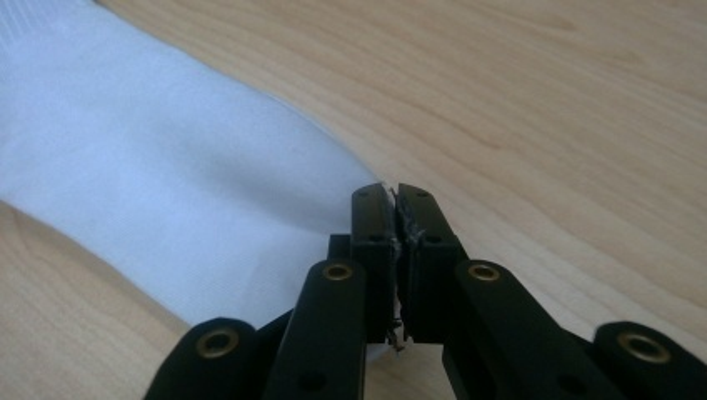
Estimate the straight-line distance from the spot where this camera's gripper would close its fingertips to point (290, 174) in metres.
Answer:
0.041

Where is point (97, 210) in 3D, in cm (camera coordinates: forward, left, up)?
(13.6, 9.6, -0.4)

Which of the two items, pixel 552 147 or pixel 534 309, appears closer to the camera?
pixel 534 309

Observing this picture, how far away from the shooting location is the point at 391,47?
180 millimetres

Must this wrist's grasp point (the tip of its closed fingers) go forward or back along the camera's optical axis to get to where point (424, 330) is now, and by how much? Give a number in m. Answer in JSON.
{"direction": "back", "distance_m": 0.032}

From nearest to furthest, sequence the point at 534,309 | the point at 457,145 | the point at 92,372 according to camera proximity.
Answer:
the point at 534,309, the point at 92,372, the point at 457,145

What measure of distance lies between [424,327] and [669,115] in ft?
0.601

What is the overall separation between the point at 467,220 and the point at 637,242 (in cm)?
7.2

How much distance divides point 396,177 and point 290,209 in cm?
4.7

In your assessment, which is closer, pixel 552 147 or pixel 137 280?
pixel 137 280

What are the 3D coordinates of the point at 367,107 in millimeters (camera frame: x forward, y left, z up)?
(164, -7, 42)

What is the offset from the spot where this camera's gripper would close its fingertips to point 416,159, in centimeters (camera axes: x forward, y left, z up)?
(4.3, -1.8, 2.4)

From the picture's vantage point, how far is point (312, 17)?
0.182 metres

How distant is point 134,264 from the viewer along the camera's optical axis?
0.129 meters

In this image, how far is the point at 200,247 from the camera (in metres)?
0.118

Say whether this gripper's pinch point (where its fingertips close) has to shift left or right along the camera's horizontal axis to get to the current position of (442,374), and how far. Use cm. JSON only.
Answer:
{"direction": "right", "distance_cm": 2.2}

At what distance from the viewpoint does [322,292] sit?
67 mm

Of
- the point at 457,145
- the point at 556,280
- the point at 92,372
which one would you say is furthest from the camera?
the point at 457,145

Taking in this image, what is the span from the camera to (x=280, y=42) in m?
0.174

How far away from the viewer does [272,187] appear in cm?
13.2

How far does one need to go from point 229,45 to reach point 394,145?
9.1 cm

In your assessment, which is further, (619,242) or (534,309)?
(619,242)

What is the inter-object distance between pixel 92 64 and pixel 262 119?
8.1 cm

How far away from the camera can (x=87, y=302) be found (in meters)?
0.123

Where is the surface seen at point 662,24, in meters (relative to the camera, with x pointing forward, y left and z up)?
(0.202, -0.174, 0.098)

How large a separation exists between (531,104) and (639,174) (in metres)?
0.057

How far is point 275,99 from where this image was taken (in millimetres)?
159
